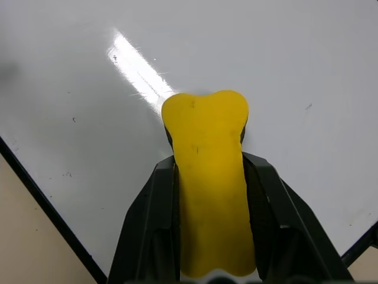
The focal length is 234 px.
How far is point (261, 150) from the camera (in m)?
0.114
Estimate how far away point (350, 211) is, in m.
0.107
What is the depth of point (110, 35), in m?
0.123
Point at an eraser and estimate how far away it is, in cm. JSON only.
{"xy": [208, 178], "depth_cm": 8.3}
